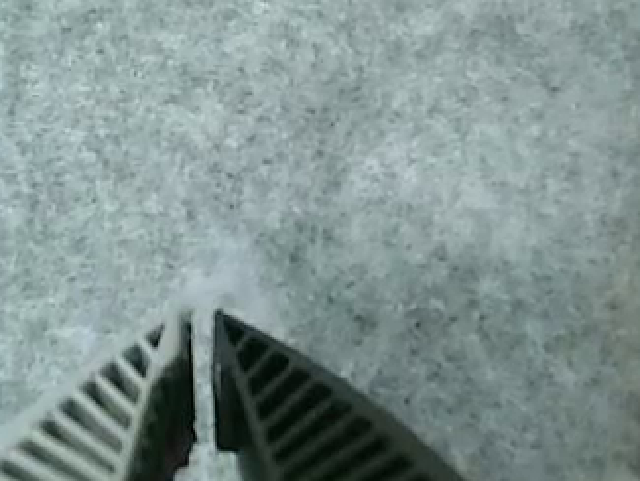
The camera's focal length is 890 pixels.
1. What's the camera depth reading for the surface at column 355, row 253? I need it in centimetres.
17.2 cm
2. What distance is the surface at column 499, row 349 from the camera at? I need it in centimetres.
16.8 cm
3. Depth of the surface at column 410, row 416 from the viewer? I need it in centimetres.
16.7 cm
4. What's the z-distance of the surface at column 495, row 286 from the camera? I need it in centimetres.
17.0 cm
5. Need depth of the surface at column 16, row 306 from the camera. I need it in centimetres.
17.4 cm
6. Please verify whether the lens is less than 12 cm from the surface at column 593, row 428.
No
